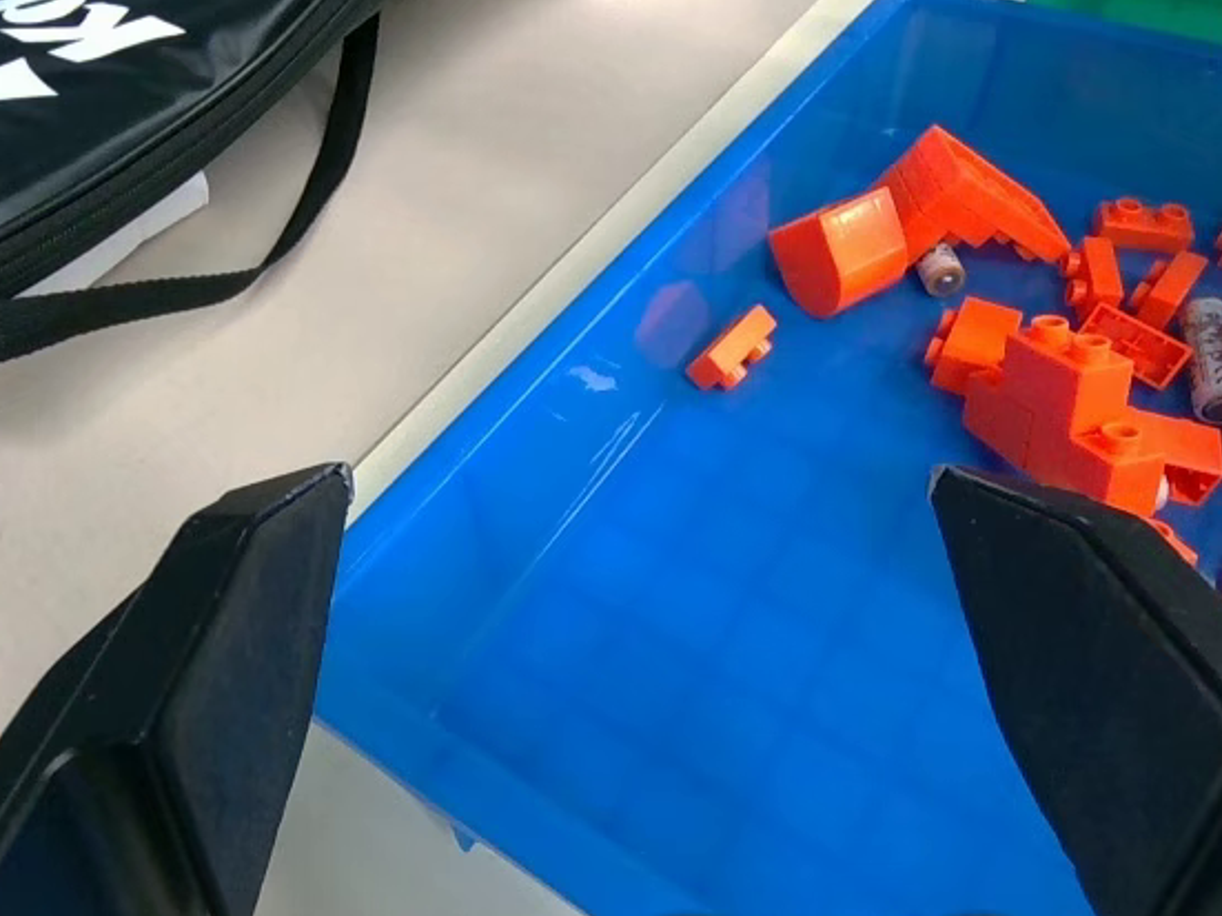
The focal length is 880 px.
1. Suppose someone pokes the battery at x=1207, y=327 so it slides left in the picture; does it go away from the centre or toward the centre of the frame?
Toward the centre
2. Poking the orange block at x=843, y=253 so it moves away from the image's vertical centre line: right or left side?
Left
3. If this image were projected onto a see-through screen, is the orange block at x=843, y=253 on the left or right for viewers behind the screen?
Left
